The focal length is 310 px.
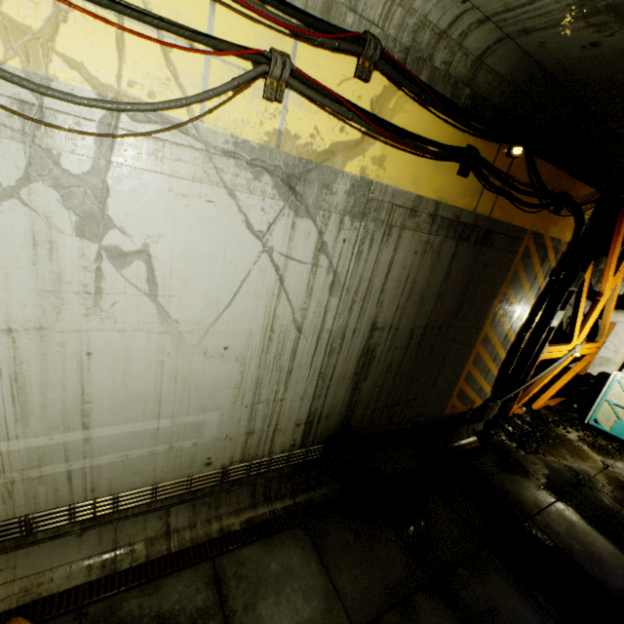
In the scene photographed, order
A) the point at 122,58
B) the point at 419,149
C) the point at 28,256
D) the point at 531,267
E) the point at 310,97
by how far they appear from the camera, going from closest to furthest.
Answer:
1. the point at 122,58
2. the point at 28,256
3. the point at 310,97
4. the point at 419,149
5. the point at 531,267

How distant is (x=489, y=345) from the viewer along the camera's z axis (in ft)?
23.4

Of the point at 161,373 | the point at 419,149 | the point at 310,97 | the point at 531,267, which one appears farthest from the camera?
the point at 531,267

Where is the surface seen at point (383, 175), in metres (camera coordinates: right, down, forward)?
(0.91, -1.73, 3.96)

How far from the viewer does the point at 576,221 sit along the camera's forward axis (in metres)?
6.57

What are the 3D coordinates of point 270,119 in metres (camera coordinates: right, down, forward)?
(-0.41, -1.91, 3.09)

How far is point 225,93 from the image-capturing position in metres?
2.73

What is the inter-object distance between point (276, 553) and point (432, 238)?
5.34 metres

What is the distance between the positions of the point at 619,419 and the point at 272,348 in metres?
12.1

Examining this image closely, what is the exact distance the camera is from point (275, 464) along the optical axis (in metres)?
5.23

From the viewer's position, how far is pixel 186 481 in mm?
4453

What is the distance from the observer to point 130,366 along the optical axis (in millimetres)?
3434

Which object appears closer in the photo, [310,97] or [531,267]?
[310,97]

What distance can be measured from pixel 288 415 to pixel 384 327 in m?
2.12

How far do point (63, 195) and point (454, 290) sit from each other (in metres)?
5.58

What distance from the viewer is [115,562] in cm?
411

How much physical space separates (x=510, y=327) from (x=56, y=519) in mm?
8677

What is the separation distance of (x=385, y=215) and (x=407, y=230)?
19.3 inches

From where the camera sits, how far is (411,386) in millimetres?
6281

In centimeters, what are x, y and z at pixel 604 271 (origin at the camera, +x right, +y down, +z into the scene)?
(830, -115, 884)

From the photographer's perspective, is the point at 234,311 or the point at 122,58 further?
the point at 234,311

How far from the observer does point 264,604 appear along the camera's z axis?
4.08 m

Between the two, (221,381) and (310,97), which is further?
(221,381)
